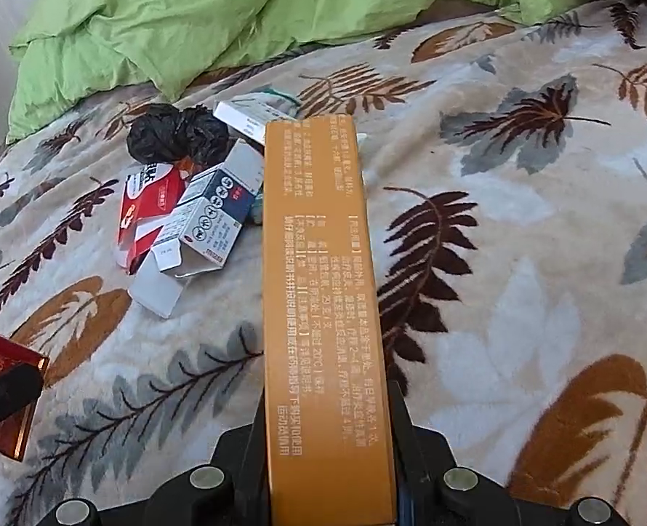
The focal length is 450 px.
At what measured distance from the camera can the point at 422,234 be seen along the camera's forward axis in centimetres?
27.1

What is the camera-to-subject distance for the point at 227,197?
0.303m

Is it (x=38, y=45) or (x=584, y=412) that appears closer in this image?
(x=584, y=412)

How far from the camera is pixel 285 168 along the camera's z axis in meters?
0.110

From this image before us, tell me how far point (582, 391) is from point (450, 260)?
106 mm

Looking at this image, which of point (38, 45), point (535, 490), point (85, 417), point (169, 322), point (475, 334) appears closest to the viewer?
point (535, 490)

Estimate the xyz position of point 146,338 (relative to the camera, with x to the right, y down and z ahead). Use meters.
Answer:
(-0.114, 0.048, 0.270)

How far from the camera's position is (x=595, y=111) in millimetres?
325

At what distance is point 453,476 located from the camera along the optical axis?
73 mm

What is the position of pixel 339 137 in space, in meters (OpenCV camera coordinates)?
(0.004, -0.033, 0.113)

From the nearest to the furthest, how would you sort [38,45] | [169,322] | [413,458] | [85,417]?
[413,458] → [85,417] → [169,322] → [38,45]

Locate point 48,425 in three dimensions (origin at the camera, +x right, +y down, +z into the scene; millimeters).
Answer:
(-177, 103, 234)

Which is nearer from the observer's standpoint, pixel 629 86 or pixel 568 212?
pixel 568 212

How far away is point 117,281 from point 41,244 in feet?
0.531

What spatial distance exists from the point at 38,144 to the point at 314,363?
823 mm

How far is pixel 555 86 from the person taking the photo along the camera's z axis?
0.359m

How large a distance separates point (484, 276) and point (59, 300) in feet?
1.068

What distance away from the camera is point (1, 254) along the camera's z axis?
0.423 m

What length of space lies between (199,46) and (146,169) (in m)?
0.346

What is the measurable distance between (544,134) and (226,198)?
0.251 meters

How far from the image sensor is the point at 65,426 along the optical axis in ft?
0.755

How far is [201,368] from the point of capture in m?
0.239
